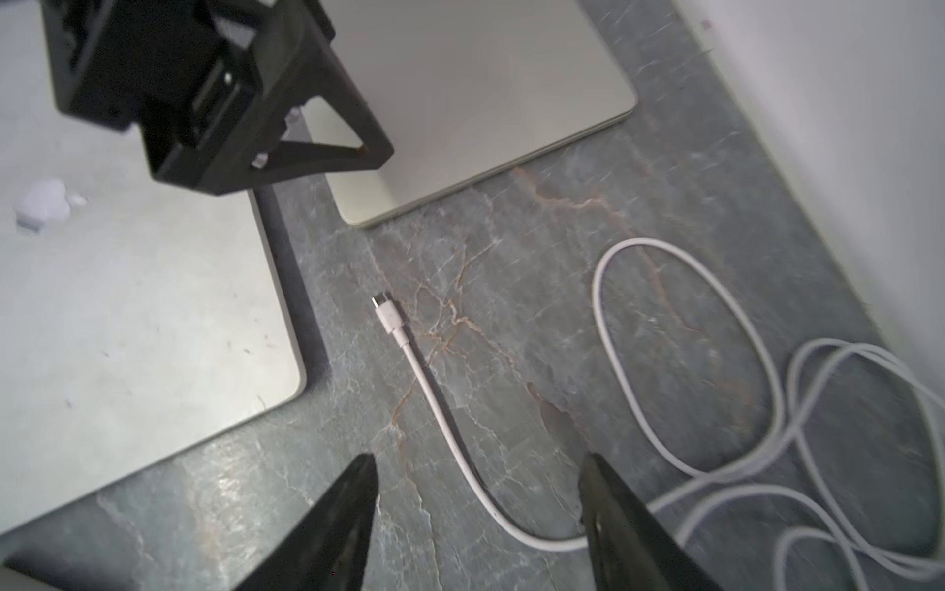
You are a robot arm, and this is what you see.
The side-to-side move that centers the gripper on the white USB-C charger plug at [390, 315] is 5.1 cm left.
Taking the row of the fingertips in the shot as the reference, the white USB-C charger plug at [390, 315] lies above it.
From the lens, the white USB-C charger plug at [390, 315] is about 19.6 cm away.
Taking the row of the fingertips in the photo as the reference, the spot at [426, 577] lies below it.
